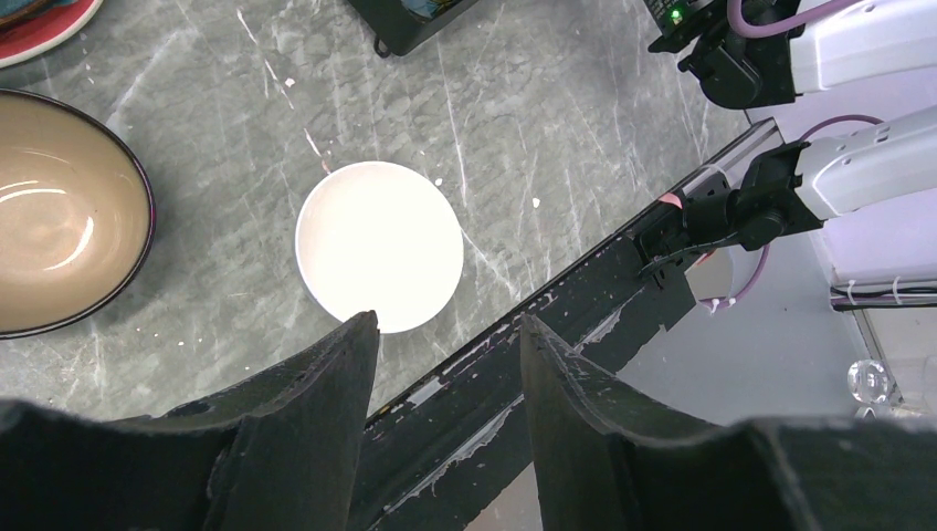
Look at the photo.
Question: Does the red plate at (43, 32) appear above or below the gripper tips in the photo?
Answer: Above.

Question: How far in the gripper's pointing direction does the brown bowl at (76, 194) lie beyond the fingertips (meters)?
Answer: 0.132 m.

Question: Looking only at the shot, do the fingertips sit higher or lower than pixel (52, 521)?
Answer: Higher.

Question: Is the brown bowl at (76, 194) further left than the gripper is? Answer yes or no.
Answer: Yes.

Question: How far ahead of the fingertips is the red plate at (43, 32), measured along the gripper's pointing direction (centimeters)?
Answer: 19.7 cm.

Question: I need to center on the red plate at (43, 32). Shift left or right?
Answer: Left.

